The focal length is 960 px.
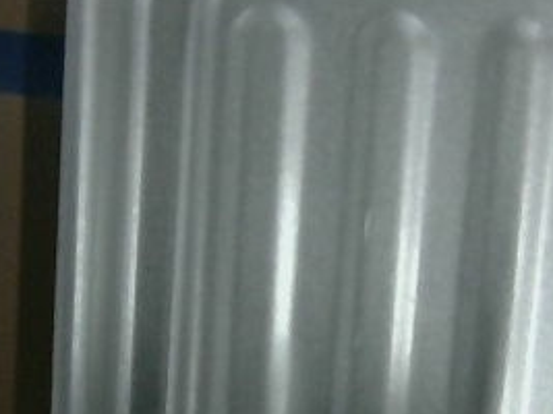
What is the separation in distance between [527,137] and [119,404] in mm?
80

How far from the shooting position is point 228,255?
159 millimetres

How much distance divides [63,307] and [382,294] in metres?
0.052

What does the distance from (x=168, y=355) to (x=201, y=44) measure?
0.051 m

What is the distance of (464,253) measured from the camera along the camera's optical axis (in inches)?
6.27

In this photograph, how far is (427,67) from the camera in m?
0.158

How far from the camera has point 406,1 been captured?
0.158 meters

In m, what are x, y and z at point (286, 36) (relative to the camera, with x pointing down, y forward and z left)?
(-0.027, 0.158, -0.002)

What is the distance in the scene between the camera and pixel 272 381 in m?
0.160

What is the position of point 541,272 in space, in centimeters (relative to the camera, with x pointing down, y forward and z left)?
(1.1, 15.9, -4.4)

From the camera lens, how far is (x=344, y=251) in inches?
6.28

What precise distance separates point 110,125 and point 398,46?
48 millimetres

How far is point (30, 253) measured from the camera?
16.1 centimetres

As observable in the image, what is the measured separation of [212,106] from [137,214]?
2.1cm

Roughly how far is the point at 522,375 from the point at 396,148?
0.044m

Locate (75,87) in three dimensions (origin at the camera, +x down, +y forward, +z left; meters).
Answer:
(-0.018, 0.149, 0.030)

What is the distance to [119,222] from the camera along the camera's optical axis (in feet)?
0.514

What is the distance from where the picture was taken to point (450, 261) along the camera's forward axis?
15.9cm
